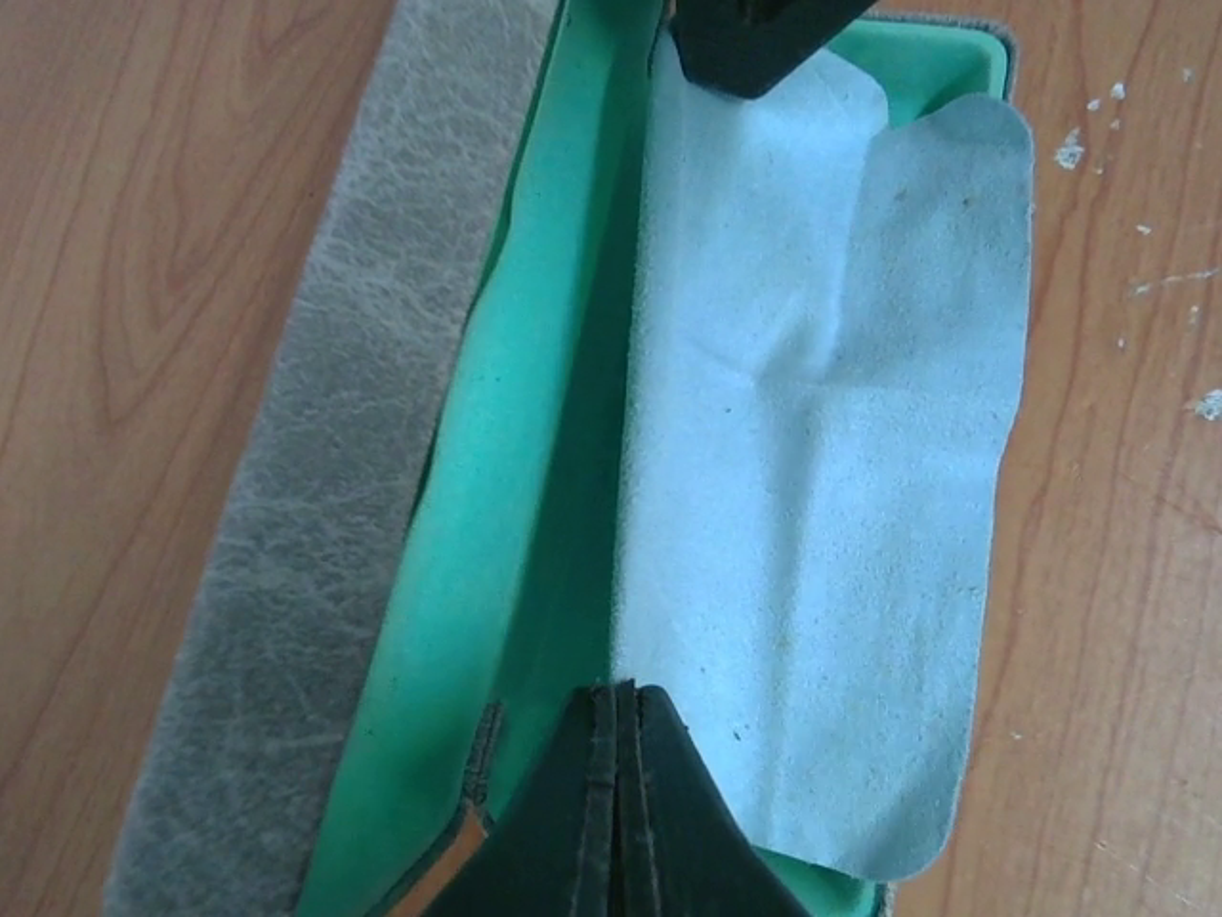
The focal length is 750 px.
1. Work out how far the cloth @ (x=829, y=323) is from the camera's viewpoint. I need it in centimetres. Round it.
14 cm.
2. Planning a pinch grasp on the cloth @ (x=829, y=323): how wide is it (centimetres)? Round it.
6 cm.
3. I need the length of the cloth @ (x=829, y=323). I need it in centimetres. Round it.
14 cm.
